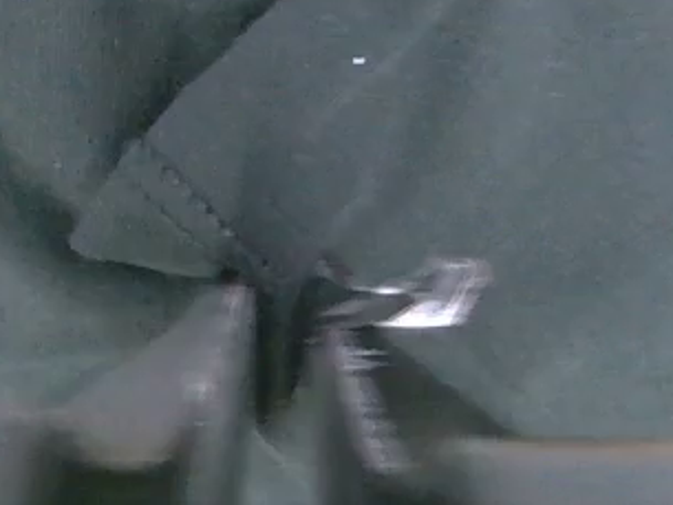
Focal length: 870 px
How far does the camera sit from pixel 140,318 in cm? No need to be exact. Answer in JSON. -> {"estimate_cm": 15}
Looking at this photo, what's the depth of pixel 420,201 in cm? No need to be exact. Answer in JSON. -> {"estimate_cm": 15}
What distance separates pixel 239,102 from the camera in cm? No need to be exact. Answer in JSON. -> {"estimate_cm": 14}
